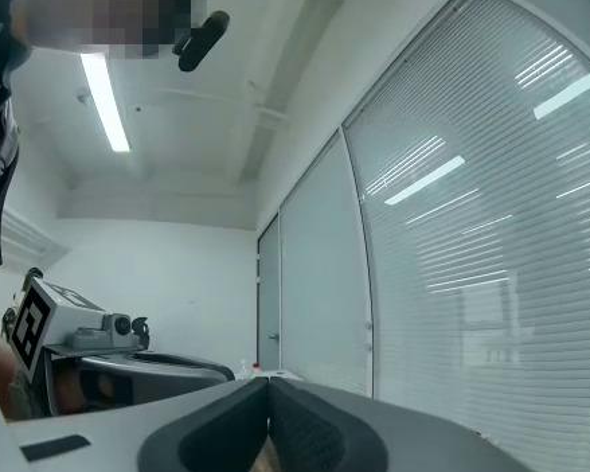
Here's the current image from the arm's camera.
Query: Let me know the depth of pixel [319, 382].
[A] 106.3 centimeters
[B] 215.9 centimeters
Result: [A] 106.3 centimeters
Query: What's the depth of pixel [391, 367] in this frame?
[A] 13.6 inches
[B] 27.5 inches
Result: [B] 27.5 inches
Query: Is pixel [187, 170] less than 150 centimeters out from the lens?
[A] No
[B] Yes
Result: [A] No
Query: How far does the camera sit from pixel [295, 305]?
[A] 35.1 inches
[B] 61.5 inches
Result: [B] 61.5 inches
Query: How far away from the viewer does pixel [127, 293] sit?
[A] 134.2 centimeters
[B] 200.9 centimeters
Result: [B] 200.9 centimeters
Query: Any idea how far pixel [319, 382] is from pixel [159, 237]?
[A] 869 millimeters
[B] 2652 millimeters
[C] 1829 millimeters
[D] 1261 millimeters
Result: [B] 2652 millimeters
